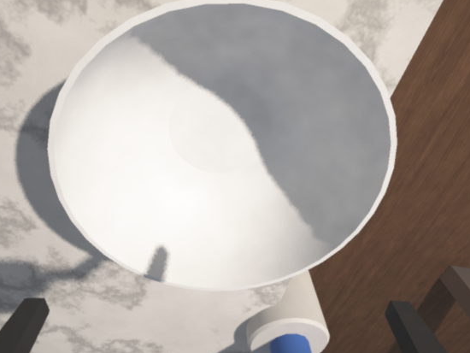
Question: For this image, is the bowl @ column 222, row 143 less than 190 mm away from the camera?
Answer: No

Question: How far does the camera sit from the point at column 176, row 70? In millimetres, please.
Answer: Around 196 mm

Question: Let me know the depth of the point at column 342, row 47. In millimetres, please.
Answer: Around 143 mm

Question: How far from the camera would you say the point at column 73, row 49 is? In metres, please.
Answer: Around 0.193 m

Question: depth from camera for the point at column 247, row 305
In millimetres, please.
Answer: Around 352 mm

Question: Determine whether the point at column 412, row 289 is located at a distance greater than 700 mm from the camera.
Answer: Yes

